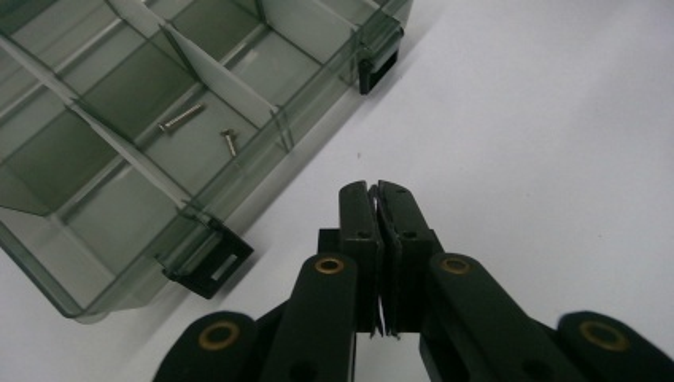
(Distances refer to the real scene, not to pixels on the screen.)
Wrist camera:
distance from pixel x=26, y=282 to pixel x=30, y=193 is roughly 4.3 centimeters
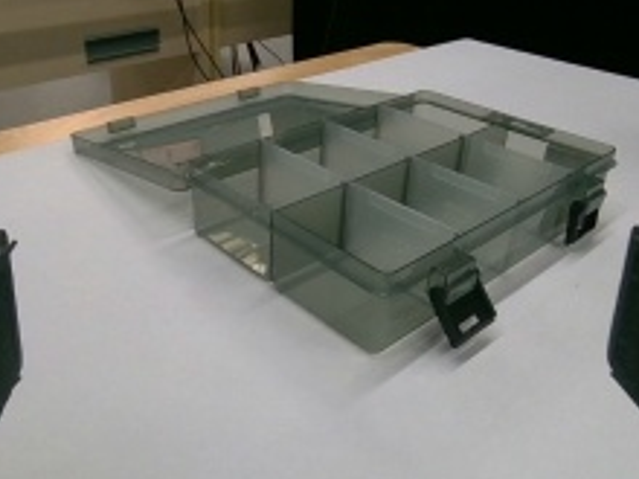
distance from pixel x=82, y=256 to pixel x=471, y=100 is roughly 36.7 centimeters
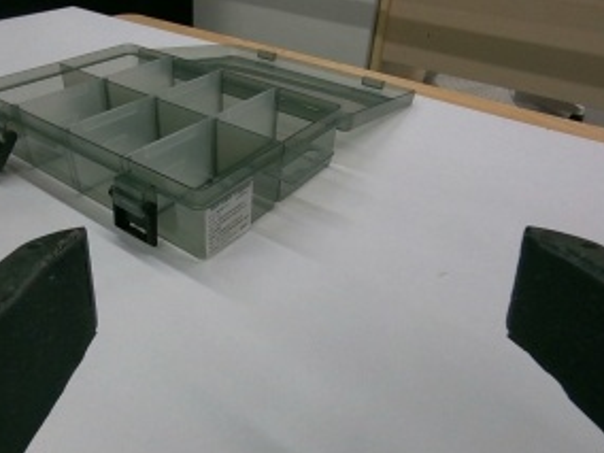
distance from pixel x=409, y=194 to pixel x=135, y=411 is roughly 19.5 centimeters
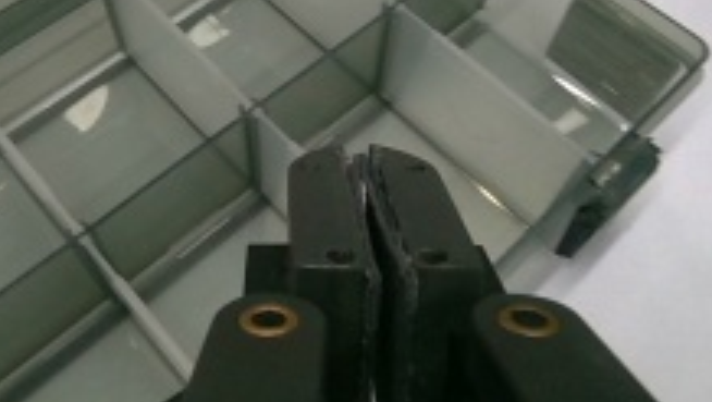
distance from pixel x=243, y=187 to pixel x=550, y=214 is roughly 8.1 centimeters
